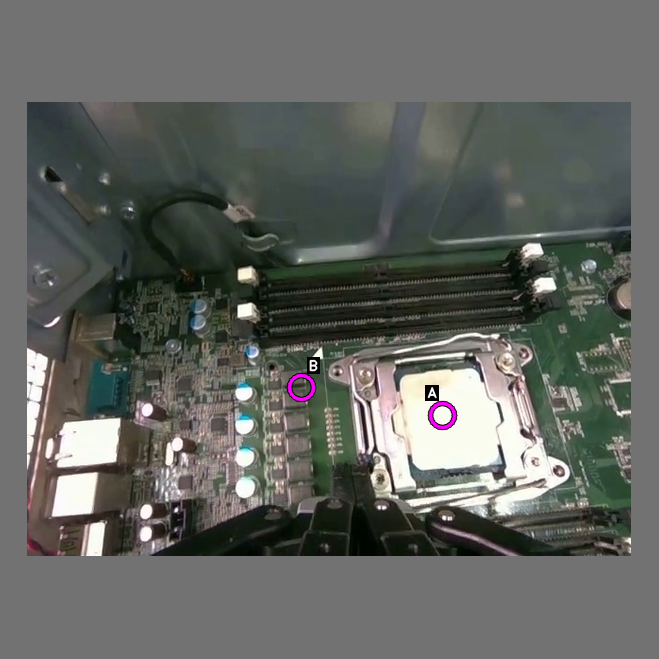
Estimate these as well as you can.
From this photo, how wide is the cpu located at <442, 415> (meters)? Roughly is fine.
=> 0.05 m
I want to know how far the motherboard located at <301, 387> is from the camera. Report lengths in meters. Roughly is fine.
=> 0.18 m
